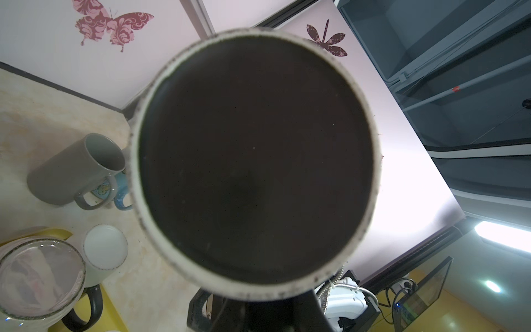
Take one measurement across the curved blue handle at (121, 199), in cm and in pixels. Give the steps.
Physical size ≈ 4.7 cm
Opposite edges: (120, 189), (124, 210)
Size in pixels = √((124 - 120)² + (210 - 189)²) = 21 px
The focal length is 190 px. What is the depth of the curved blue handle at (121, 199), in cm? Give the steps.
Depth = focal length × physical size / size in pixels = 190 × 4.7 / 21 = 42.5 cm
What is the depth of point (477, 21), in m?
1.602
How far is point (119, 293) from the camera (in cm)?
35.6
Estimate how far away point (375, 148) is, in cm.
6.4
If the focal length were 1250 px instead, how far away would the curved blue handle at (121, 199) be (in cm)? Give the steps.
Depth = focal length × physical size / size in pixels = 1250 × 4.7 / 21 = 279.8 cm
